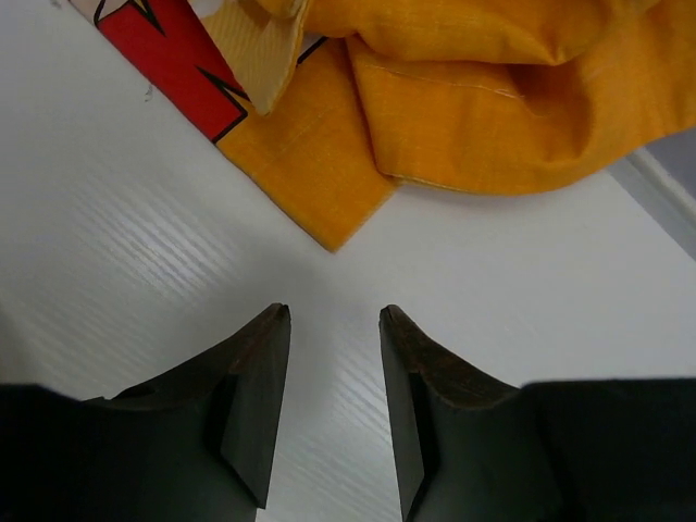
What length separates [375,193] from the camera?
19.8cm

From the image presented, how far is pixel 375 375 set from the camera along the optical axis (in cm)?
19.4

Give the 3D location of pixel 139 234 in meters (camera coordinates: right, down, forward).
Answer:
(-0.087, -0.014, 0.174)

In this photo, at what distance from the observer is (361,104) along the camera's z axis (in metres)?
0.197

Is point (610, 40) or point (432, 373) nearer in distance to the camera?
point (432, 373)

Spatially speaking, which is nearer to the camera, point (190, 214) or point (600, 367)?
point (190, 214)

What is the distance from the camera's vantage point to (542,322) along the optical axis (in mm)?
218

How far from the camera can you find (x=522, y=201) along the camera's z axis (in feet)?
0.726

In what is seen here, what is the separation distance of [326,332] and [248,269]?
1.74 inches

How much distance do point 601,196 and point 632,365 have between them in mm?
95

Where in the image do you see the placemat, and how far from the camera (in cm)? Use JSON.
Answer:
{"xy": [469, 98], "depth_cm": 18.4}

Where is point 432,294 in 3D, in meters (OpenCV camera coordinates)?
(0.039, 0.013, 0.204)

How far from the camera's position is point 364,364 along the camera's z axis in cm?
19.3

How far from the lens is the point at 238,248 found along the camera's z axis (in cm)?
18.4

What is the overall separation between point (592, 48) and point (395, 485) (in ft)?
0.668

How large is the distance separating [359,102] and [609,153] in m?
0.113

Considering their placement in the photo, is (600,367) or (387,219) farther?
(600,367)

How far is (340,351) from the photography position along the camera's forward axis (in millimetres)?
191
